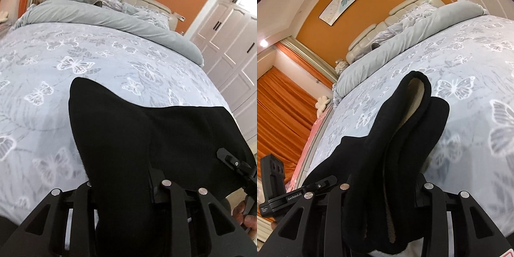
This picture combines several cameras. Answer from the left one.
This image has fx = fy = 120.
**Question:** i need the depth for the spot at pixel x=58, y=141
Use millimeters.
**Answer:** Roughly 192 mm from the viewpoint.

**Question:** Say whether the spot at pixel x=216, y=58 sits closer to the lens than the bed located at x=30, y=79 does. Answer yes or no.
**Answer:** No

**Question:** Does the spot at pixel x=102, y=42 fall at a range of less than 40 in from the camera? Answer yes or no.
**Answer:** Yes

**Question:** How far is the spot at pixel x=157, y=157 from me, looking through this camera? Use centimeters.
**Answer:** I'd say 14.0 cm.

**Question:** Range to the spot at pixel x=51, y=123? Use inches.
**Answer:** I'd estimate 8.0 in.

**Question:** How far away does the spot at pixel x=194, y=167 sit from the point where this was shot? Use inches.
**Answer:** Somewhere near 5.3 in.

